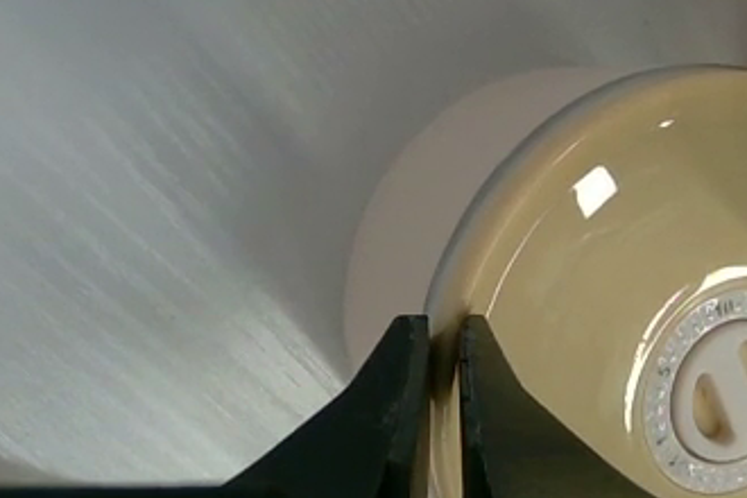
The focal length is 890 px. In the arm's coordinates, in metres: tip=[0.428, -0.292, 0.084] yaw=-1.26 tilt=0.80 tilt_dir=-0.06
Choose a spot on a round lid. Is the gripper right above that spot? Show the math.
Round lid: pixel (745, 372)
Where the gripper would land: (344, 269)
Offset right in the image: about 0.066 m
Offset up in the image: about -0.014 m
Image right, in the arm's axes = (cos(yaw), sin(yaw)) = (cos(-1.26), sin(-1.26)) = (0.306, -0.952)
Image up, in the arm's axes = (-sin(yaw), cos(yaw)) = (0.952, 0.306)
Move = offset right * image right + offset up * image up = 0.066 * (0.306, -0.952) + (-0.014) * (0.952, 0.306) = (0.007, -0.067) m
Goal = tip + move = (0.428, -0.292) + (0.007, -0.067) = (0.435, -0.359) m
Length of the move = sqrt(0.007^2 + (-0.067)^2) = 0.067 m
Lined up (within 0.02 m)? 0.067 >= 0.02, so no
